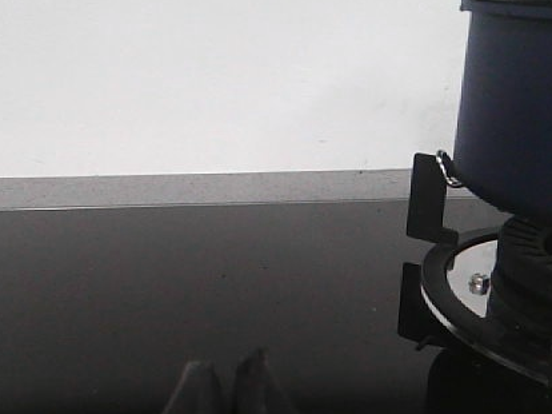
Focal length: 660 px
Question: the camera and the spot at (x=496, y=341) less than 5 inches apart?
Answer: No.

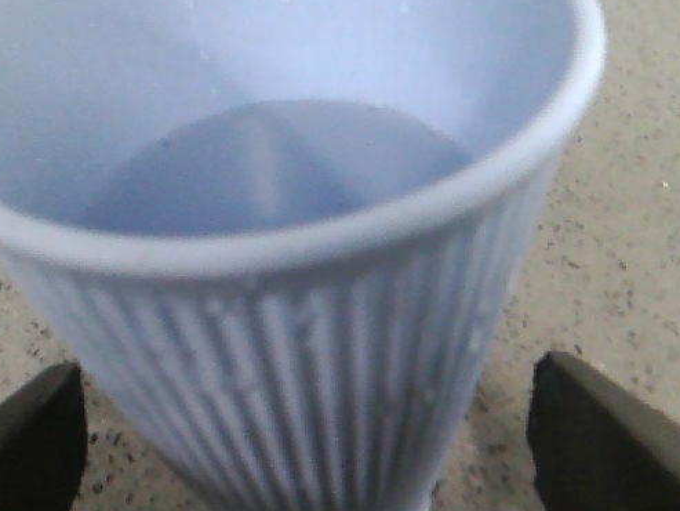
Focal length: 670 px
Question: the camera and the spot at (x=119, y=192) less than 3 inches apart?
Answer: No.

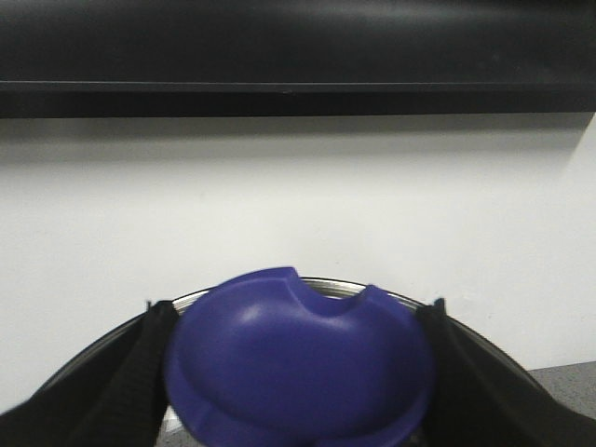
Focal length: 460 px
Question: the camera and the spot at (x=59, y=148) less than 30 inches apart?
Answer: Yes.

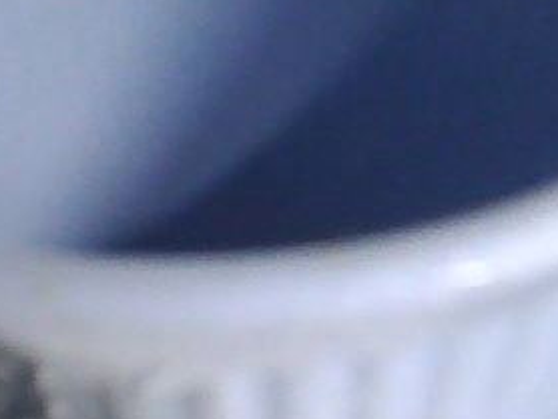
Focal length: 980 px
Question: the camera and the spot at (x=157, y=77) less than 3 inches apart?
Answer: No.

